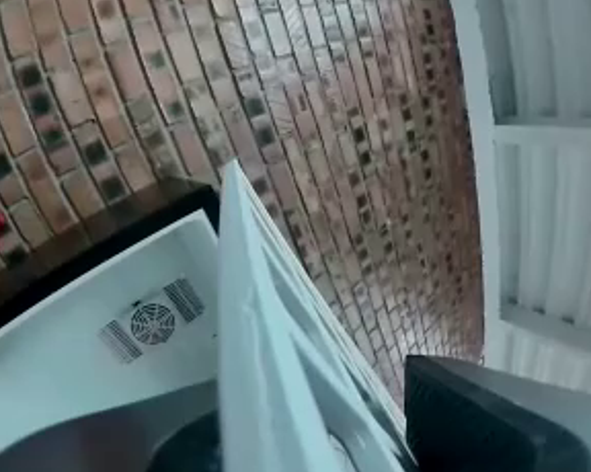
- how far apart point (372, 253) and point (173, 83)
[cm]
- 79.3 cm.
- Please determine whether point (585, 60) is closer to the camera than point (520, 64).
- Yes.
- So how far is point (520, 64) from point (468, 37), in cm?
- 40.7 cm.
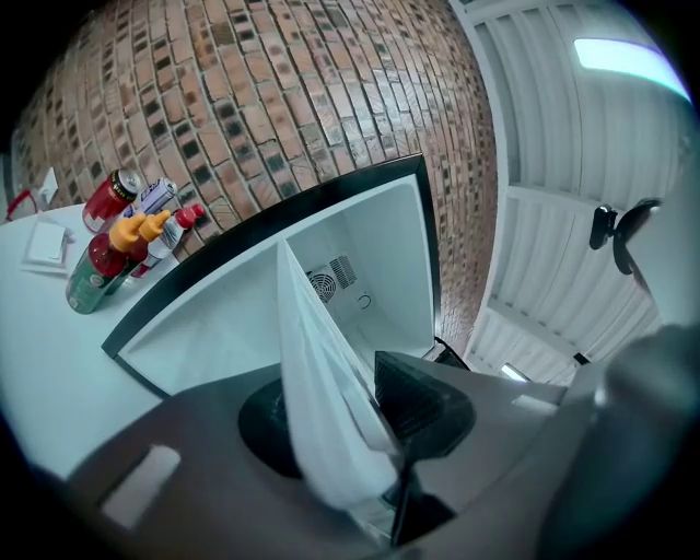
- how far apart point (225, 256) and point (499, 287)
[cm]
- 255.2 cm.
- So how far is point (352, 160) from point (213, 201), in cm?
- 40.3 cm.
